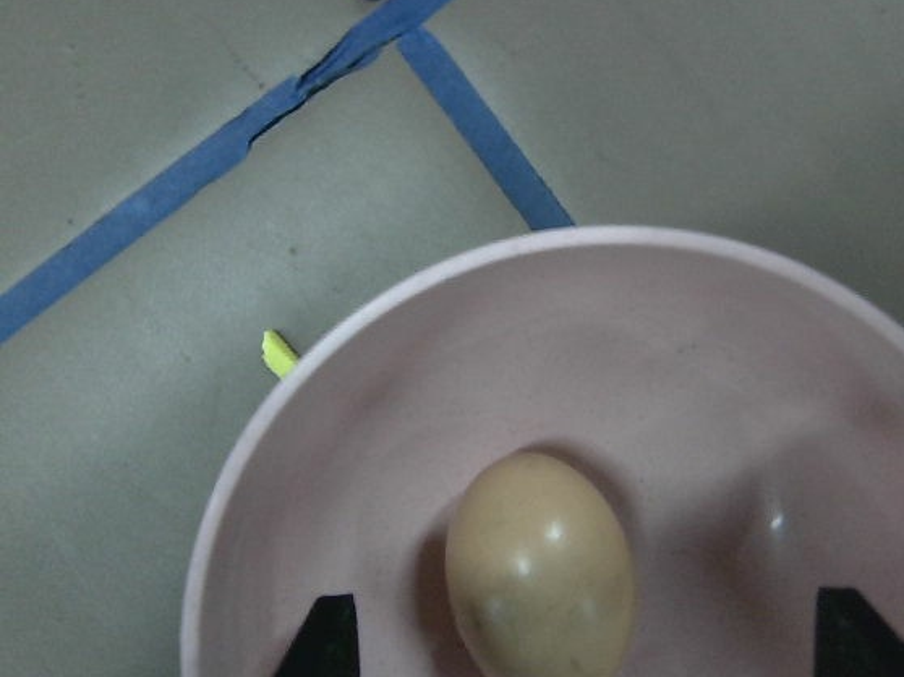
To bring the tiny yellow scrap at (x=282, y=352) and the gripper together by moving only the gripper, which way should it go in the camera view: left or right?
Left
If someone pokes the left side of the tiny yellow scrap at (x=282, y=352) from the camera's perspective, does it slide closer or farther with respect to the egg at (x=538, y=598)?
Closer
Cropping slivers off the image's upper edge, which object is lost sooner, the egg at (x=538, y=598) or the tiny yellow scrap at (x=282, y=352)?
The tiny yellow scrap
